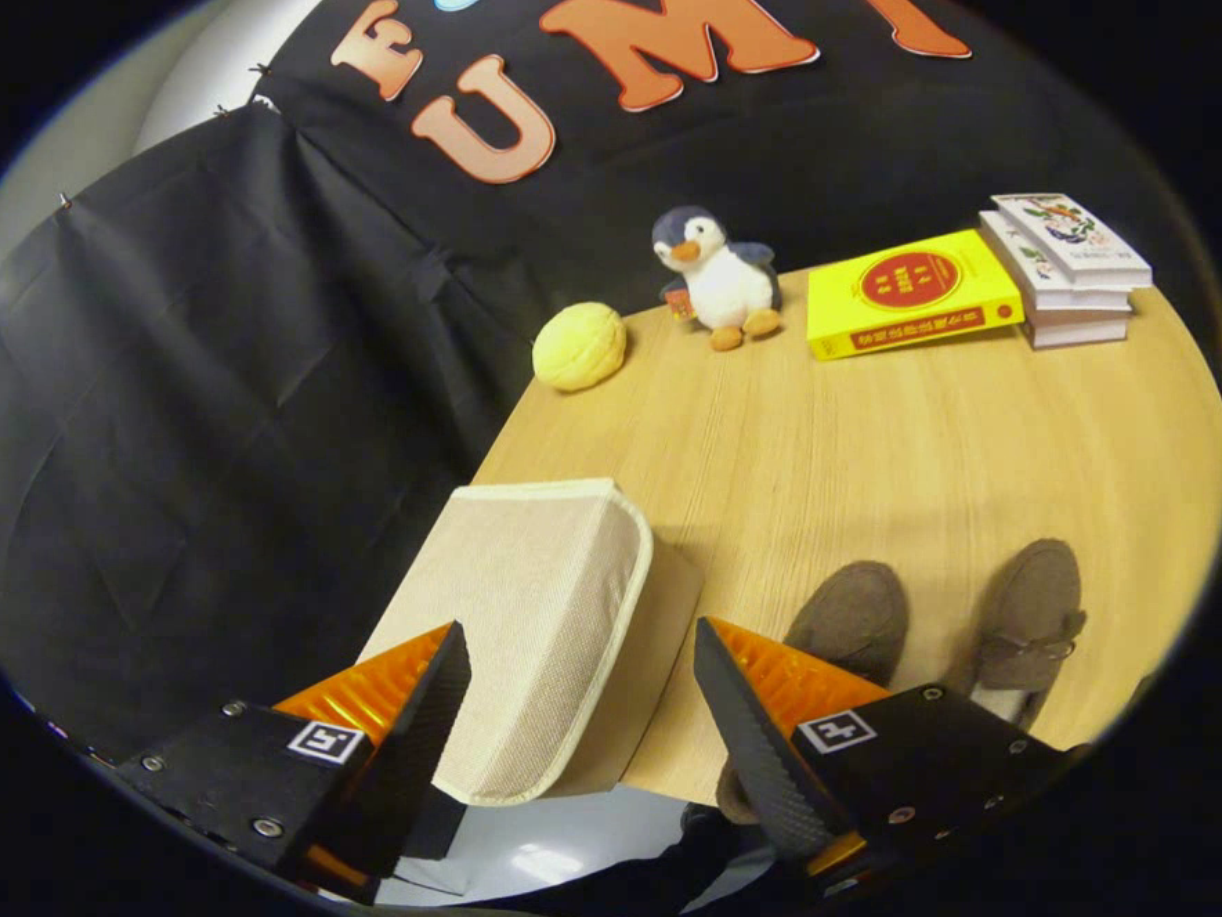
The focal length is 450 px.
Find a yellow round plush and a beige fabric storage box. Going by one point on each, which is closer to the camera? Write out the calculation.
Yellow round plush: pixel (579, 347), depth ≈ 69.2 cm
Beige fabric storage box: pixel (527, 620), depth ≈ 25.7 cm
Compare the depths: 25.7 < 69.2
Closer: beige fabric storage box
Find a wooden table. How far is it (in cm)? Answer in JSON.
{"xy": [866, 452], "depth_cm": 37.9}
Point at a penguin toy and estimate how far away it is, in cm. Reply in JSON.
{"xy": [715, 278], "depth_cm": 56.9}
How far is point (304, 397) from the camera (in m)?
0.88
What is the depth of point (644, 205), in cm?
76.5
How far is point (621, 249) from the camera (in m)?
0.89
